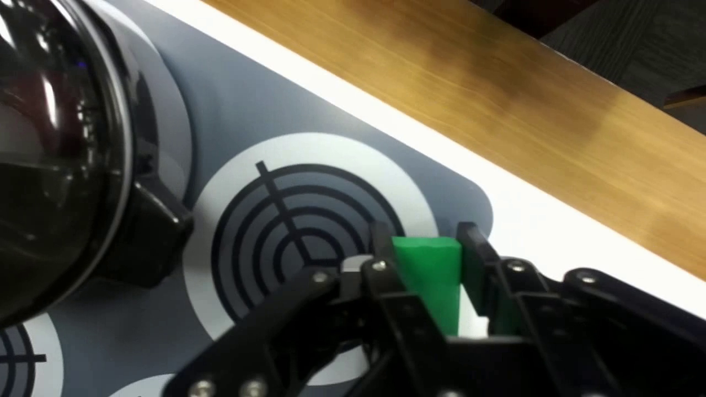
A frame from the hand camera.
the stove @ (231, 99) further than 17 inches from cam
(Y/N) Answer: N
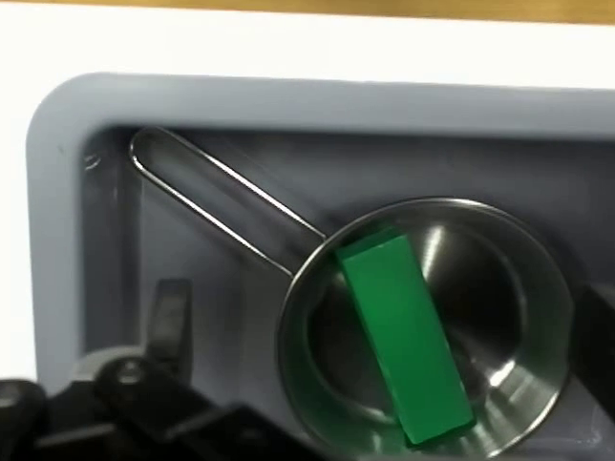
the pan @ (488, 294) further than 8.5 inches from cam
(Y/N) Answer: Y
